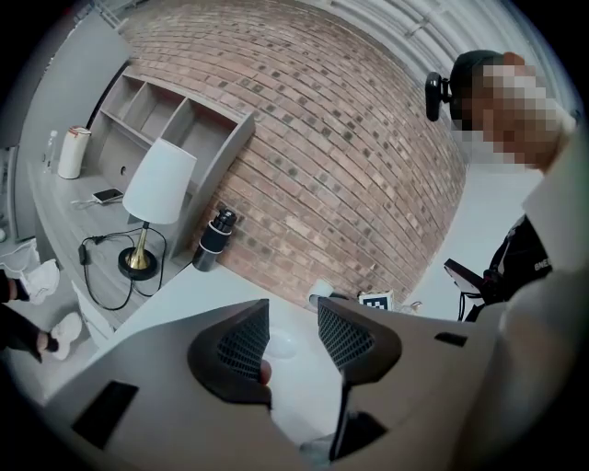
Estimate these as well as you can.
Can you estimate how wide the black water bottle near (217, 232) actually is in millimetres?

89 mm.

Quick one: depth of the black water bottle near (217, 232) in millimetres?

441 mm.

